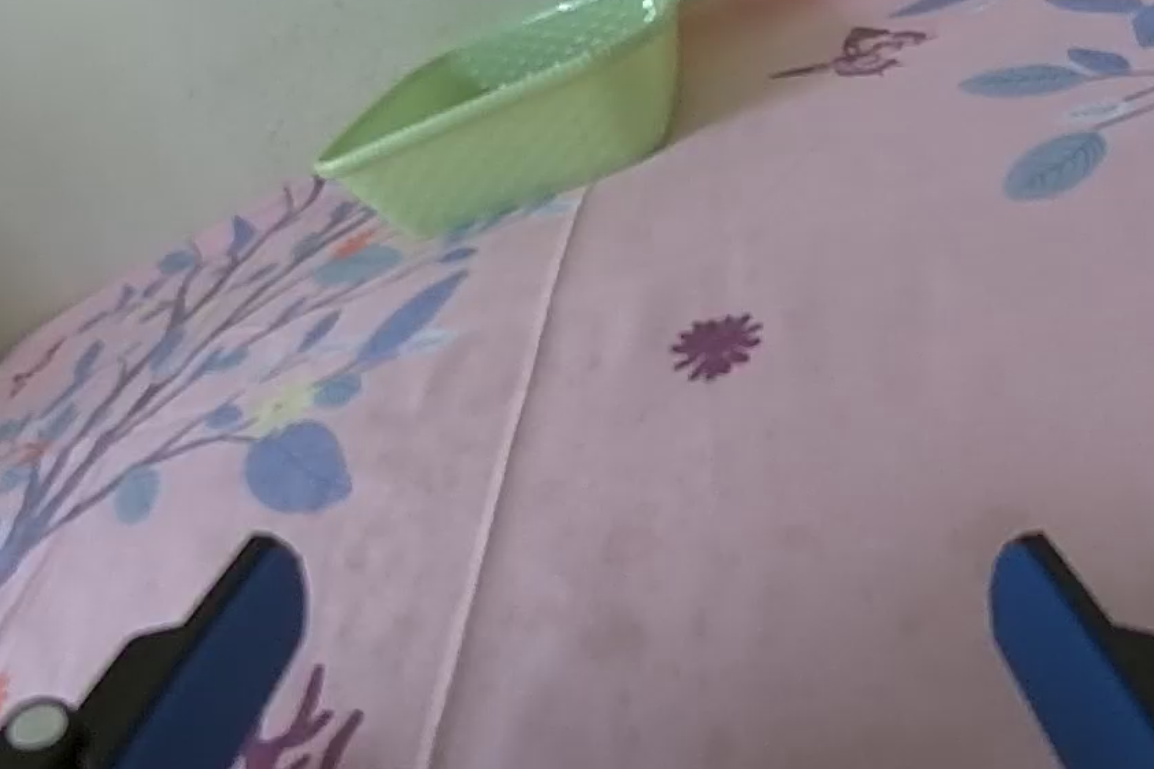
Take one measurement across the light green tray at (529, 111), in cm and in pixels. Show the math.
Real span: about 15.6 cm
Edges: (348, 187), (677, 50)
Span in pixels = sqrt((677 - 348)^2 + (187 - 50)^2) = 356 px
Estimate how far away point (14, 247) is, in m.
0.567
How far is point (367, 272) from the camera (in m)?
0.380
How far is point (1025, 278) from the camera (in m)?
0.199
